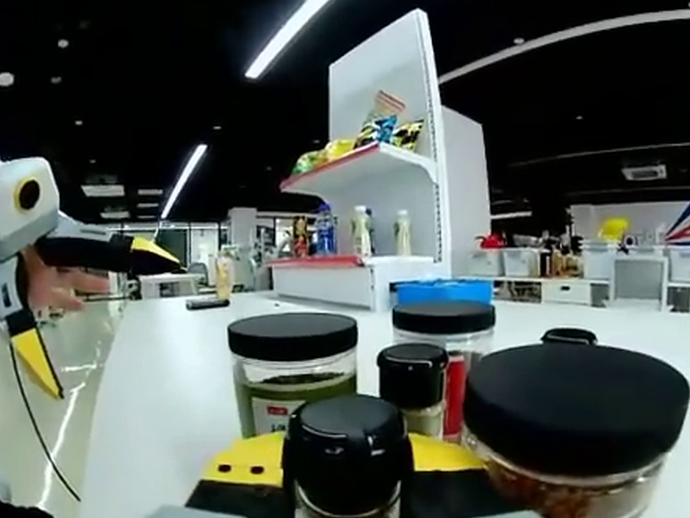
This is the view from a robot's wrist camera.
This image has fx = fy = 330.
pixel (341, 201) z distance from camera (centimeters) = 154.2
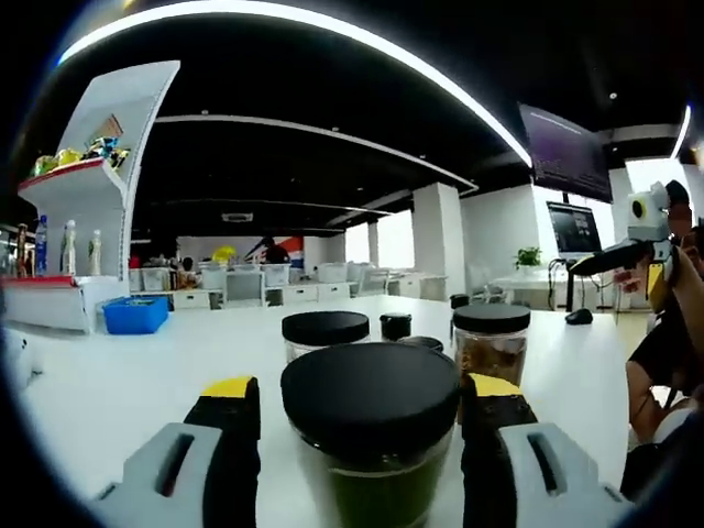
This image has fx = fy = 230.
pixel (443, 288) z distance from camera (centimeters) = 399.9
